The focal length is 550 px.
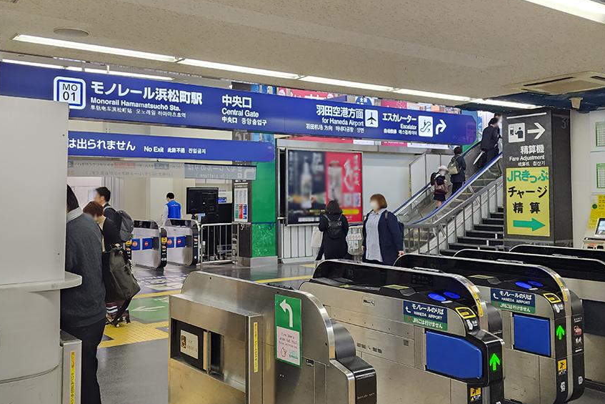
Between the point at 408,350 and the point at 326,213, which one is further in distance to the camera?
the point at 326,213

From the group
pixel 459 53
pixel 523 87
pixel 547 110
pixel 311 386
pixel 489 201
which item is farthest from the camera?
pixel 489 201

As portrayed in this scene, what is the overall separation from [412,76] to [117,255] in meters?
3.09

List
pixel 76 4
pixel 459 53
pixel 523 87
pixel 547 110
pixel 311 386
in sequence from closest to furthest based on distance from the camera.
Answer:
pixel 311 386
pixel 76 4
pixel 459 53
pixel 523 87
pixel 547 110

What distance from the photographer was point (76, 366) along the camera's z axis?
2.69 meters

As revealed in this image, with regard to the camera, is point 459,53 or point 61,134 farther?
point 459,53

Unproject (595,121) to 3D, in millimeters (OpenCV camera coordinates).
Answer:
(3425, -944, 6373)

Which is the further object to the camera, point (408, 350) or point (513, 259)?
point (513, 259)

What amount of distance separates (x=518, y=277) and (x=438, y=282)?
87 cm

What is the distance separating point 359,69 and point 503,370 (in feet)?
8.90

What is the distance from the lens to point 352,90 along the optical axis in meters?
5.67

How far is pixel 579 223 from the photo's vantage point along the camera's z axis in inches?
258

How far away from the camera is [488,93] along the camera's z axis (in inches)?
228

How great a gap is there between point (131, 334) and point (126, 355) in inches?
29.3

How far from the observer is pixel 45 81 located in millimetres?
4401

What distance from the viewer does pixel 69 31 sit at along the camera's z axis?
143 inches

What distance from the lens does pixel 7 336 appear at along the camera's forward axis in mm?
2410

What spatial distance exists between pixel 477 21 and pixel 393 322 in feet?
6.41

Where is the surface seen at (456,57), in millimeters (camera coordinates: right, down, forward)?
(1209, -1135, 4301)

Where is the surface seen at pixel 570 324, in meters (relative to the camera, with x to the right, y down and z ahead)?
(1.85, 0.85, 3.76)

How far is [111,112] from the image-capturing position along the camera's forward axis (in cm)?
478

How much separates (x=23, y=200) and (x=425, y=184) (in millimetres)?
13699

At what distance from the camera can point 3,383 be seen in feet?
7.89
